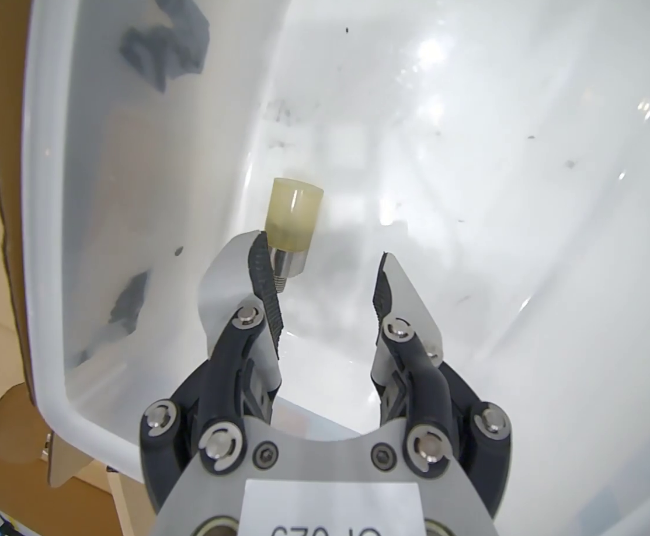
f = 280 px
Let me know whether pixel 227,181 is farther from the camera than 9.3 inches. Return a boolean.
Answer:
false
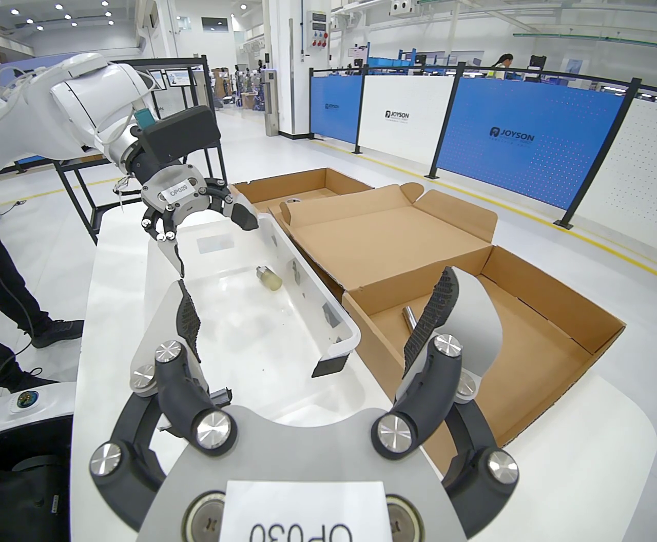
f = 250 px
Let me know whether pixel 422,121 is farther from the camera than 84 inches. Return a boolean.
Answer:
true
